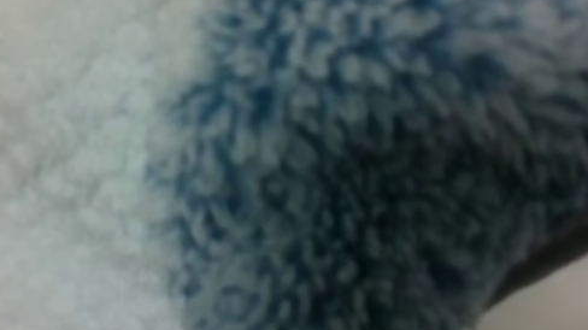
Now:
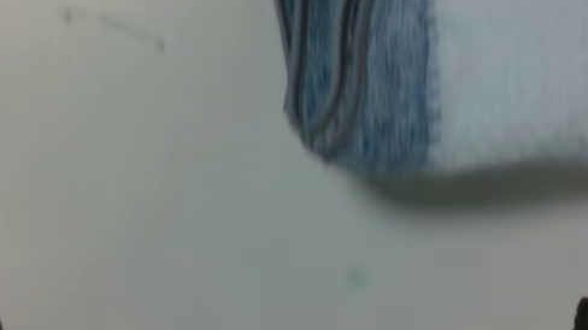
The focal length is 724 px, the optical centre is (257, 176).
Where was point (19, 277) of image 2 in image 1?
out of view
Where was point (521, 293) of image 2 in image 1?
out of view
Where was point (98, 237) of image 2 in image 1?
out of view
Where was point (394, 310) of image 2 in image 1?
out of view
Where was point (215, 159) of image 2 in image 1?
out of view
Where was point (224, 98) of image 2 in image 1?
out of view
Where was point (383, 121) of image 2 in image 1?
out of view
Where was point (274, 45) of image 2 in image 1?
out of view
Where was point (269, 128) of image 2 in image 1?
out of view
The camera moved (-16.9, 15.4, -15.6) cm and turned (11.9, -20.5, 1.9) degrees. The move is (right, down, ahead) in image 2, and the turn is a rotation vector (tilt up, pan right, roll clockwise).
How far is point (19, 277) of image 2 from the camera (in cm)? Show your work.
In image 1: out of view, so can't triangulate
Depth by eye: about 38.3 cm
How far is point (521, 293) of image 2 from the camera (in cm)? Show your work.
In image 1: out of view, so can't triangulate
Depth by eye: about 37.0 cm
